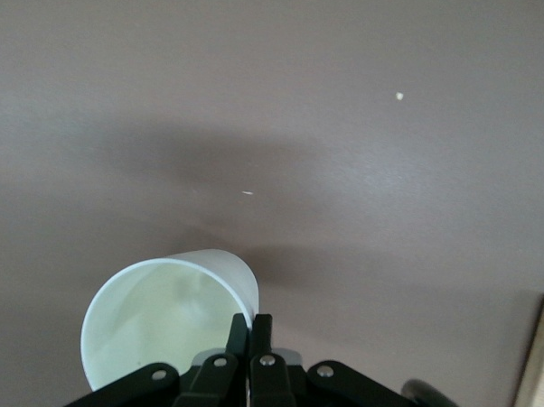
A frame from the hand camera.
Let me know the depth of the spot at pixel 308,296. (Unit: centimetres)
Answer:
roughly 25.9 cm
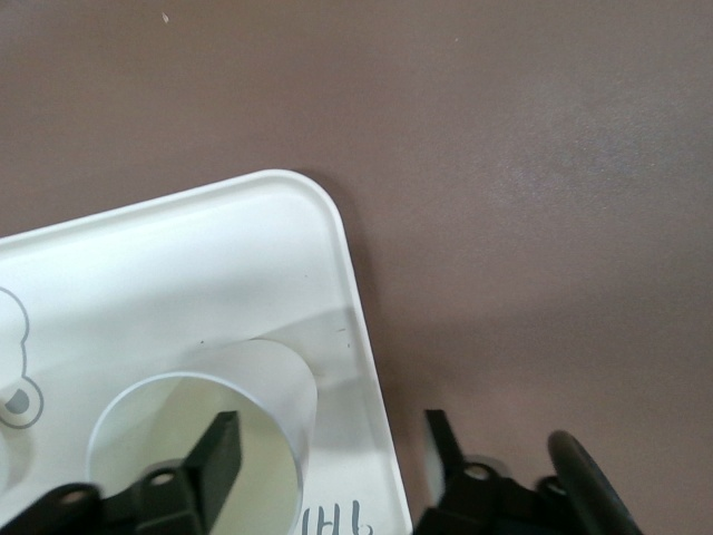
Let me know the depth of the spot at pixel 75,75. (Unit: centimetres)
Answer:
roughly 22.1 cm
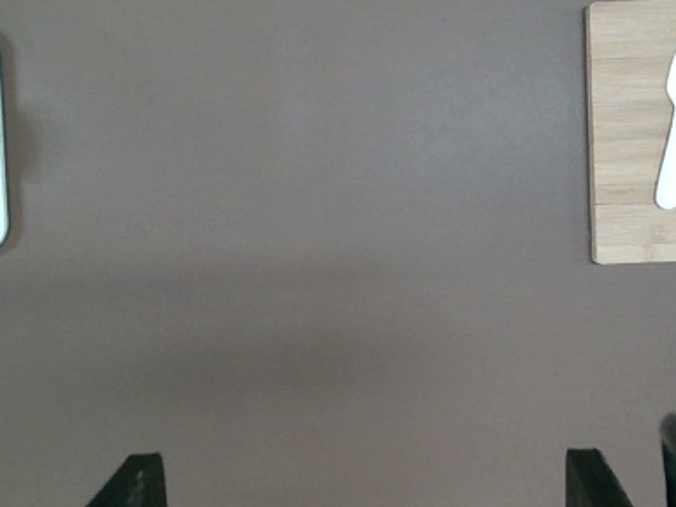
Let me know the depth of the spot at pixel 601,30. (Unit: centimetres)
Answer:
roughly 57.8 cm
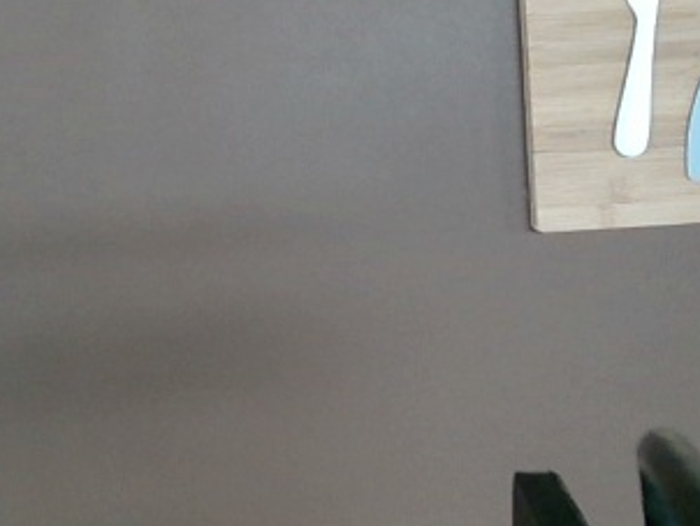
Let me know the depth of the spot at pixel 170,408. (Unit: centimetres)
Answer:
roughly 64.8 cm
